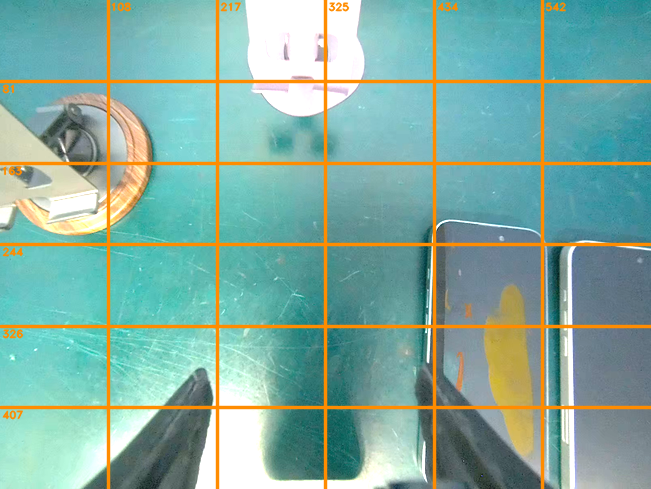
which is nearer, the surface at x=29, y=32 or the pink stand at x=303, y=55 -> the pink stand at x=303, y=55
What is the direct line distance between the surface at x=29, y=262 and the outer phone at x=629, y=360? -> 0.384 metres
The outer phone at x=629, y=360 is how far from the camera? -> 0.185 metres
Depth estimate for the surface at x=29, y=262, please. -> 0.170 metres
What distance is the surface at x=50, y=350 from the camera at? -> 0.167 metres
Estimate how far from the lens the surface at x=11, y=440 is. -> 0.161 metres
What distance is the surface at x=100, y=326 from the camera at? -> 0.170 metres
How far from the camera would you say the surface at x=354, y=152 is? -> 0.191 metres
